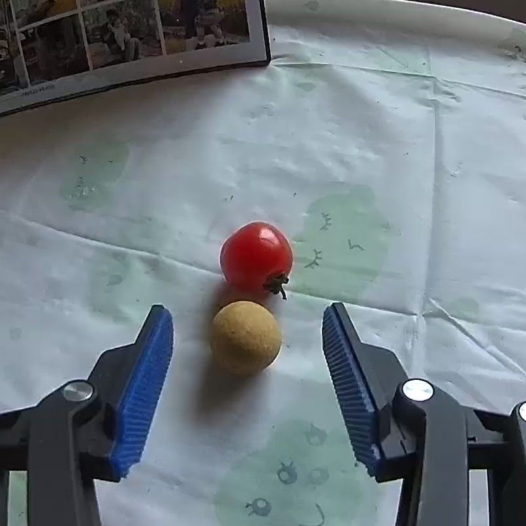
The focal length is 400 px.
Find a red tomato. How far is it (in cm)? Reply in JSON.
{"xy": [257, 256], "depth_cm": 15.4}
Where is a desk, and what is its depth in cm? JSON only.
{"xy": [479, 185], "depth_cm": 18.8}
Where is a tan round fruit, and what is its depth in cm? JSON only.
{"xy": [245, 338], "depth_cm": 13.2}
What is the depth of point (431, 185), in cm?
19.2
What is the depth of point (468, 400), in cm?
11.9
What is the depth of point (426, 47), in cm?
29.3
